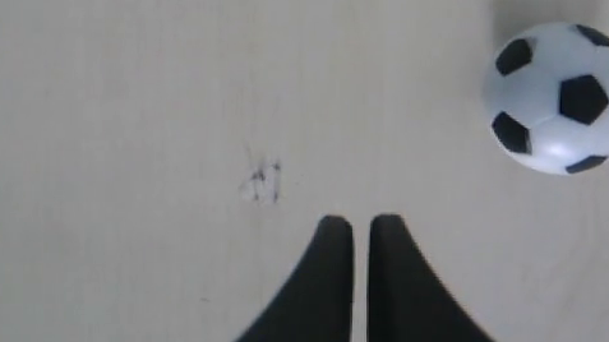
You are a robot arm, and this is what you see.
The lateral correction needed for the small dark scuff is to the left.
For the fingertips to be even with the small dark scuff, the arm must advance 4.9 cm.
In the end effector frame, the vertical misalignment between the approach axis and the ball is 2.4 cm up.
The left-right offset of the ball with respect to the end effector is 4.2 cm right.
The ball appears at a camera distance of 13.3 cm.
